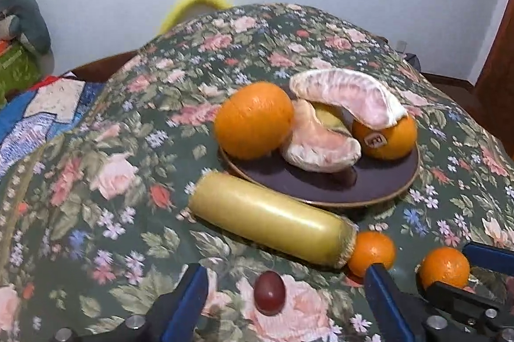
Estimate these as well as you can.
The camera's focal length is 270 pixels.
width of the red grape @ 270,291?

About 19 millimeters across.

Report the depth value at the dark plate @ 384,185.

I'd say 221 millimeters.

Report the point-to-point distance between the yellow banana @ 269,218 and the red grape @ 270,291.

Best guess: 46 millimeters.

